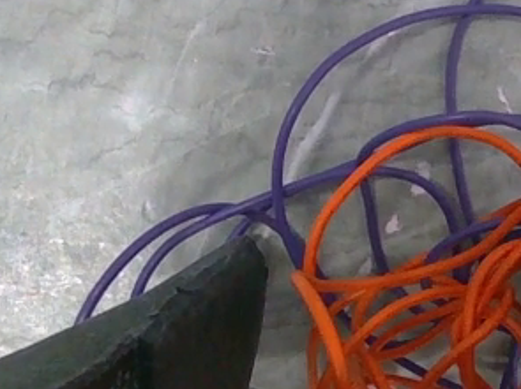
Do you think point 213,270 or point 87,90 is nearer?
point 213,270

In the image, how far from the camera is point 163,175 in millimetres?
154

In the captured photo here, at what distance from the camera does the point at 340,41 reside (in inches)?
5.65

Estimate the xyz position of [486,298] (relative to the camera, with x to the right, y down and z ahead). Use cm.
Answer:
(4.0, 1.9, 13.3)

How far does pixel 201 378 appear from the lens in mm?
116

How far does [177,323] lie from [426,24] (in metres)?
0.074

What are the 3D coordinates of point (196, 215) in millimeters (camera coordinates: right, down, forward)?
(-12, 4, 156)

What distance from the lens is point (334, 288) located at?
0.498 feet

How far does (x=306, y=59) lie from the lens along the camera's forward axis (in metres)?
0.145

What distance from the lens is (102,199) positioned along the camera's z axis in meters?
0.157

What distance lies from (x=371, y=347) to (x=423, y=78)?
2.14 inches

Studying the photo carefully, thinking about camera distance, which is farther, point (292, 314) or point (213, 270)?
point (292, 314)

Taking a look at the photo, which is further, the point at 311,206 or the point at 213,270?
the point at 311,206

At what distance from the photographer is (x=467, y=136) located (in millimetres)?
143

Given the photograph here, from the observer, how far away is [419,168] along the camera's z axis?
0.150 meters

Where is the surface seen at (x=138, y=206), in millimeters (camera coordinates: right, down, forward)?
(-22, 2, 157)

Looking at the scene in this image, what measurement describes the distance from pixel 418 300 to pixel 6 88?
0.085 m

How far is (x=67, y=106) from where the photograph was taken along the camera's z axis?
0.498ft

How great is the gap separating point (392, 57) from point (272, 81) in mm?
23

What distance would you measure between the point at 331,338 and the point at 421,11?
0.063m
